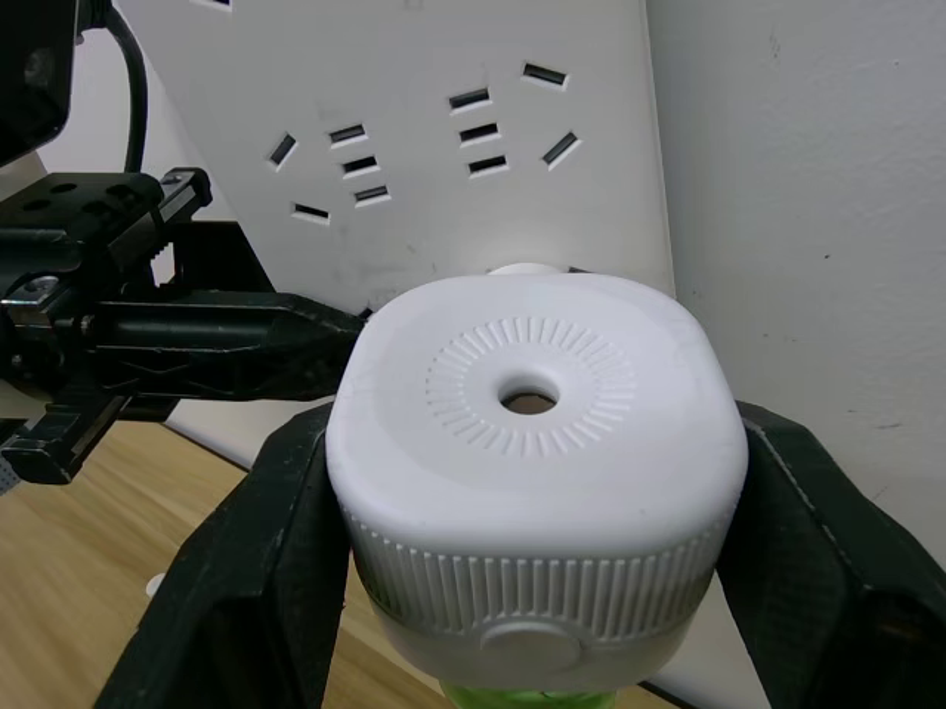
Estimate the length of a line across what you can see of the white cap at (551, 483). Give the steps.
True span ≈ 5.0 cm
Edges: (333, 483), (741, 483)
Span in pixels = 741 - 333 = 408 px
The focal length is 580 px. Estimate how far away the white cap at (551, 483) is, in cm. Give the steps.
Distance = focal length × true span / span in pixels = 580 × 5.0 / 408 = 7.1 cm
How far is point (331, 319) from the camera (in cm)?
12.8
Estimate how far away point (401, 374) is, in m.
0.084
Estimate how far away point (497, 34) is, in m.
0.096
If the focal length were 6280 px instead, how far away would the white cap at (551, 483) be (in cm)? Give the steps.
Distance = focal length × true span / span in pixels = 6280 × 5.0 / 408 = 77.0 cm
